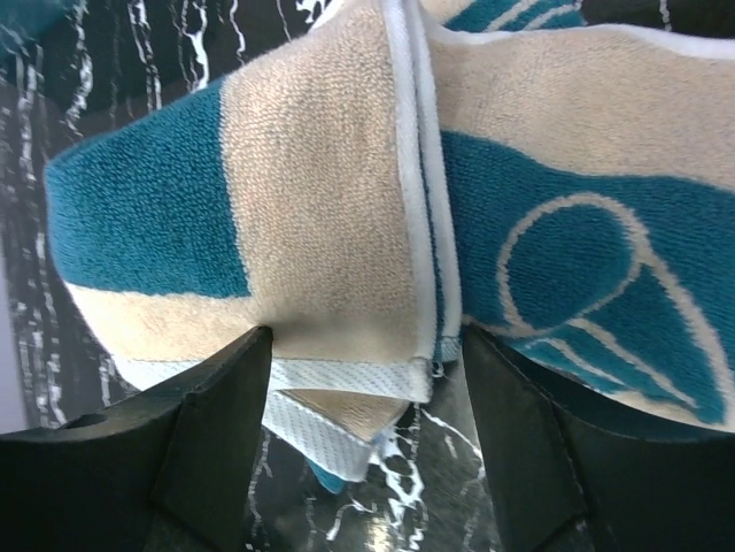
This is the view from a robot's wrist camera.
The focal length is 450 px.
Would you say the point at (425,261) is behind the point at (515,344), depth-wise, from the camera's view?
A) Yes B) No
B) No
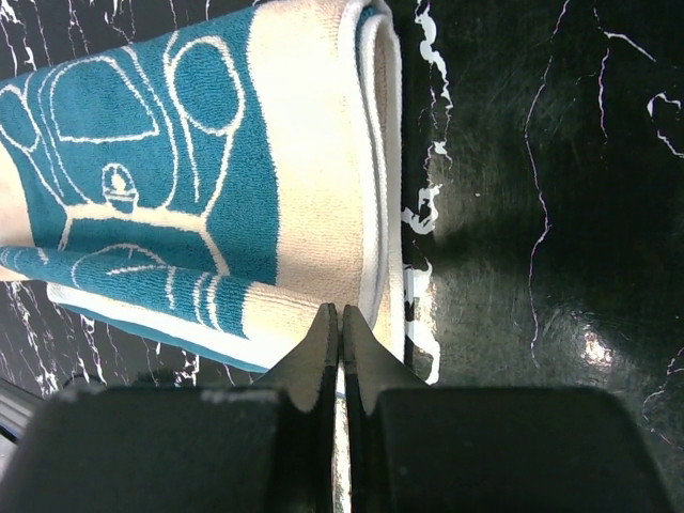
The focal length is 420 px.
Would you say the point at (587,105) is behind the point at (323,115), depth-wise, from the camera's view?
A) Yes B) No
B) No
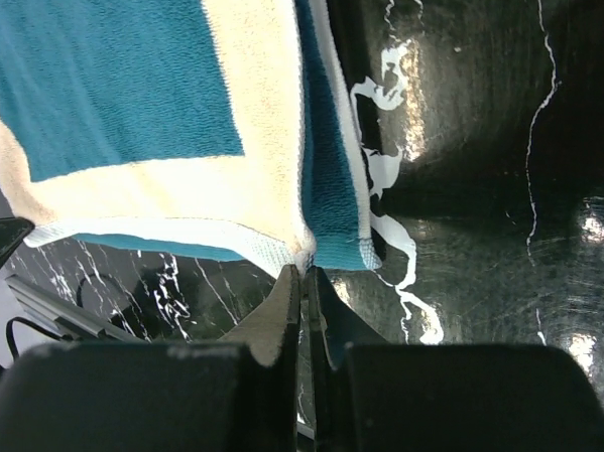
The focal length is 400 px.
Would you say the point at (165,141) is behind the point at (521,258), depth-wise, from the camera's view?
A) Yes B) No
A) Yes
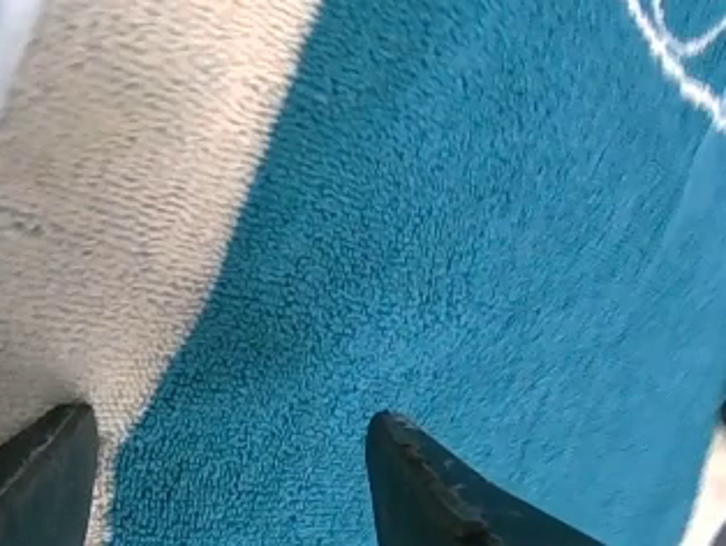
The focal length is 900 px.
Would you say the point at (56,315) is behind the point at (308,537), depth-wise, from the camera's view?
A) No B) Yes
A) No
